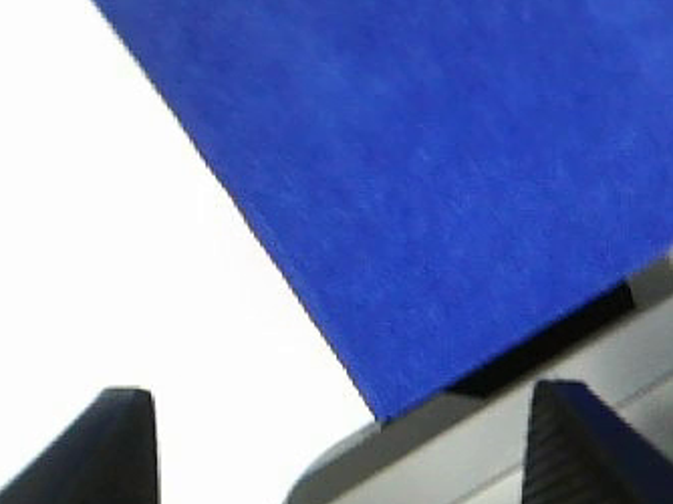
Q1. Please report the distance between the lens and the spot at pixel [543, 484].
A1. I'd say 4.5 inches.

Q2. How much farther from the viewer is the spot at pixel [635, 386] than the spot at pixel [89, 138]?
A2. That's about 10.3 inches.

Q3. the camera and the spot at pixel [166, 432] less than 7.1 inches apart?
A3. no

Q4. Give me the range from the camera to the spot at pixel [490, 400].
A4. Around 22.0 inches.

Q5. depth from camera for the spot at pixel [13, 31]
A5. It's 10.7 inches away.

